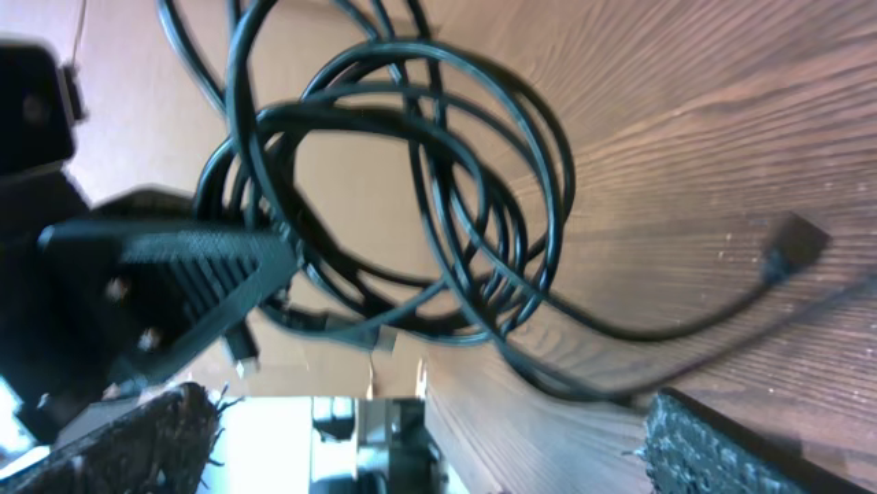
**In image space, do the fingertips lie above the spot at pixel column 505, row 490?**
yes

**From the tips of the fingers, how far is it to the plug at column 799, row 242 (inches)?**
8.2

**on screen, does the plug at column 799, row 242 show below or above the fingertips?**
above

